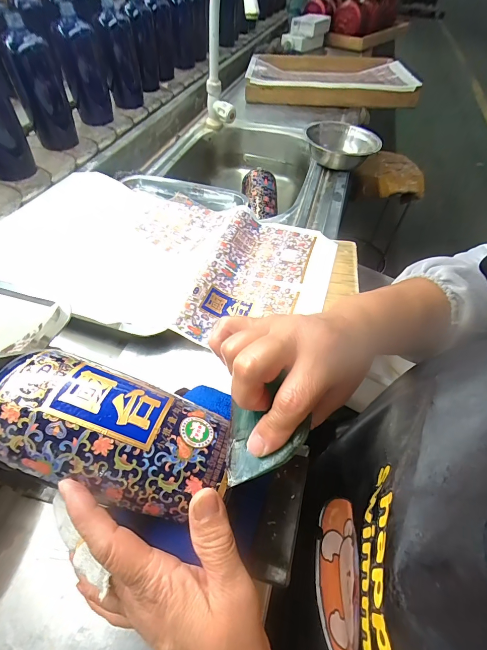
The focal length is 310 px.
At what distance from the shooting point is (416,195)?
4.257 ft

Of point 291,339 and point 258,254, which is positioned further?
point 258,254

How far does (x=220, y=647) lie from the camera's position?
5.73 inches

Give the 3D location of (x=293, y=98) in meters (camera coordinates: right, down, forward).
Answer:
(0.162, -0.734, 1.060)

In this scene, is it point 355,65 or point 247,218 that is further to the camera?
point 355,65

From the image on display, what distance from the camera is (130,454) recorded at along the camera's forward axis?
18.3cm

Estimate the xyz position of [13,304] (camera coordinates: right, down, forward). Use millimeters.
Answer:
(-262, -22, 359)

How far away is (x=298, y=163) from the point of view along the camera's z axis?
911mm

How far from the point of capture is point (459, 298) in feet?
0.896

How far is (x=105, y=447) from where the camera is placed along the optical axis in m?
0.182

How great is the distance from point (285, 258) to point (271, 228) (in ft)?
0.284

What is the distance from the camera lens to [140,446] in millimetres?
185

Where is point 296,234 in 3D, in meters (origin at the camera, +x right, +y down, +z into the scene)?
(0.089, -0.151, 0.536)

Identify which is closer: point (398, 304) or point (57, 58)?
point (398, 304)

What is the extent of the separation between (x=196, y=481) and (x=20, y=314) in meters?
0.292

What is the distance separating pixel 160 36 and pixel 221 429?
4.053 ft

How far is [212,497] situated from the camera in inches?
7.04

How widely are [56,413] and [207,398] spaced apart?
128mm

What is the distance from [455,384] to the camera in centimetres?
19.1

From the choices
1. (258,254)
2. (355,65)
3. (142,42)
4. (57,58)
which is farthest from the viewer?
(355,65)

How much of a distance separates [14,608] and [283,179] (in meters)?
0.928

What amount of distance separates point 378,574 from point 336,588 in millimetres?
135

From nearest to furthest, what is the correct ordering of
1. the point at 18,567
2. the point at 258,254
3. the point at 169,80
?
1. the point at 18,567
2. the point at 258,254
3. the point at 169,80
